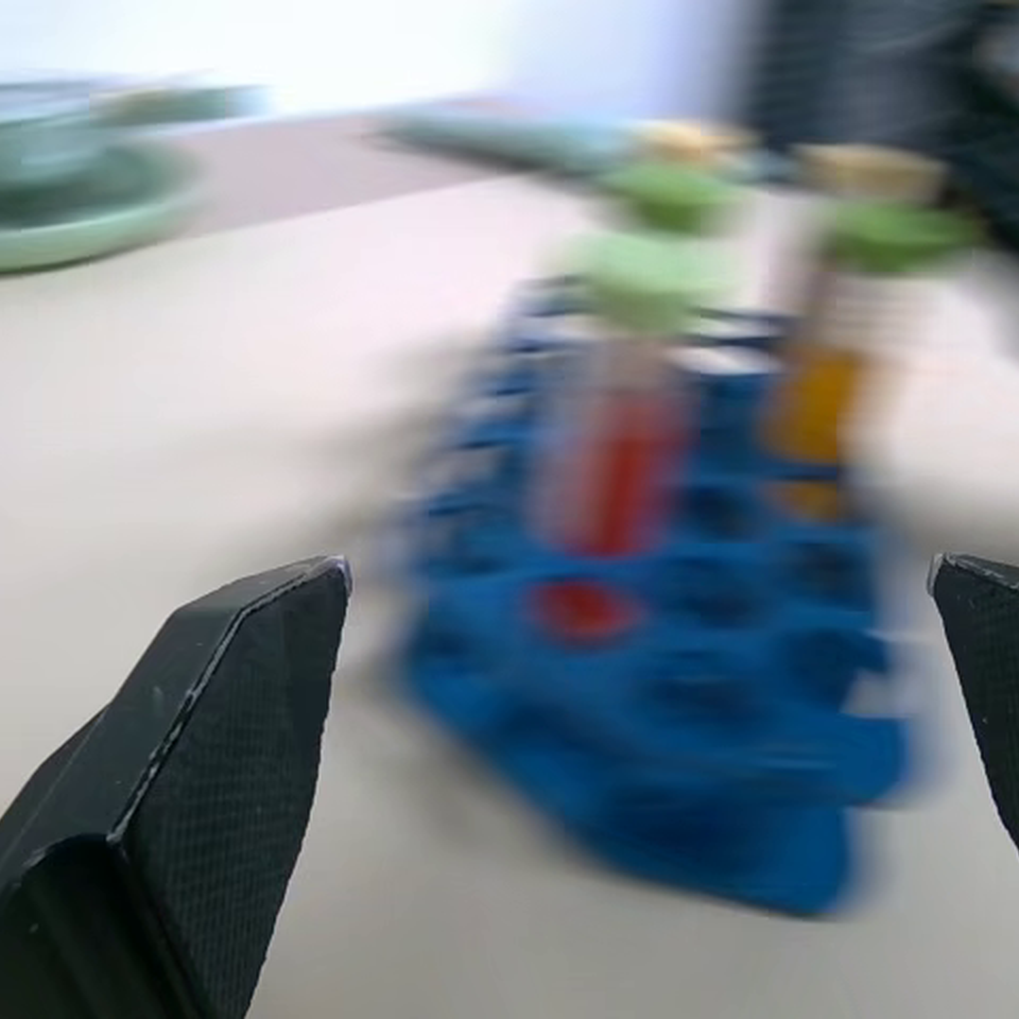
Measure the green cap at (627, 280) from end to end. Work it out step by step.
Physical size ≈ 3.3 cm
Edge pixels: (579, 276), (716, 289)
Apparent size = √((716 − 579)² + (289 − 276)²) = 138 px
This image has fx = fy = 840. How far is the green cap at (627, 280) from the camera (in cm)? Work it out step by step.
Depth = focal length × physical size / apparent size = 840 × 3.3 / 138 = 20.1 cm
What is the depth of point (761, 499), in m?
0.256
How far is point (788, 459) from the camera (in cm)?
27.9
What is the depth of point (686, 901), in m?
0.185
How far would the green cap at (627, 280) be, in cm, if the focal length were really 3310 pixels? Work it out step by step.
Depth = focal length × physical size / apparent size = 3310 × 3.3 / 138 = 79.2 cm
